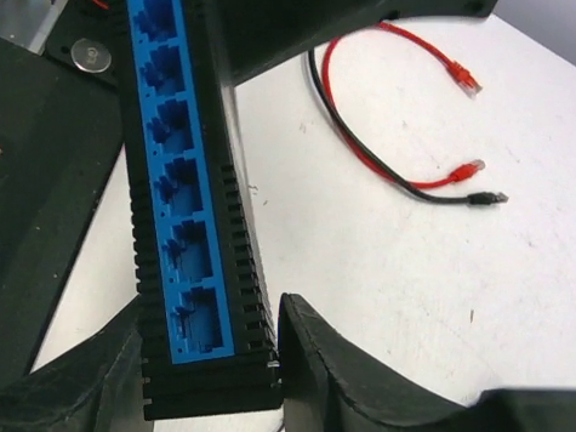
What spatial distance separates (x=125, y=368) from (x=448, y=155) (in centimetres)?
51.1

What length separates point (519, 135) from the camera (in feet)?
2.054

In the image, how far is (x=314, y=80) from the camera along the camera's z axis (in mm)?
495

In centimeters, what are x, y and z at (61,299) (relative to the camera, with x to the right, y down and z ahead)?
(-15.1, 5.5, 33.5)

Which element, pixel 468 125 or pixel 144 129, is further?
pixel 468 125

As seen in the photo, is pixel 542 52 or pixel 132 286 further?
pixel 542 52

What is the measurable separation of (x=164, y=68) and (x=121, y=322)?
0.215 ft

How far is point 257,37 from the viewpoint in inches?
7.77

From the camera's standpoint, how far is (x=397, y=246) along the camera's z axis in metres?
0.486

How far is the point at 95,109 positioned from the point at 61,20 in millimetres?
77

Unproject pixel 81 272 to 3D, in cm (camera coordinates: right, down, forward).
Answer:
(-14.1, 3.8, 34.5)

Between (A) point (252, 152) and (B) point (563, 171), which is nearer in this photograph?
(A) point (252, 152)

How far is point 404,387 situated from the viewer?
8.3cm

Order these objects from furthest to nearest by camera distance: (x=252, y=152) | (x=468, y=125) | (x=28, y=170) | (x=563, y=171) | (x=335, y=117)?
1. (x=563, y=171)
2. (x=468, y=125)
3. (x=335, y=117)
4. (x=252, y=152)
5. (x=28, y=170)

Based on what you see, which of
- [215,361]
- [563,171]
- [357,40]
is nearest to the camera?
[215,361]

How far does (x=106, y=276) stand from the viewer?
35.3 cm

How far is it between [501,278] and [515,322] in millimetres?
43

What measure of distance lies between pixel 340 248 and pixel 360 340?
0.257 ft

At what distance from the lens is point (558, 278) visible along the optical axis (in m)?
0.575

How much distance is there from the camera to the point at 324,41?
0.205m

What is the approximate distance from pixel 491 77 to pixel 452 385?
1.188 ft

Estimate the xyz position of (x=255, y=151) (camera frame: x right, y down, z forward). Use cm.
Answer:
(-2.9, -5.4, 44.8)

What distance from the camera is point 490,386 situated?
48.4cm
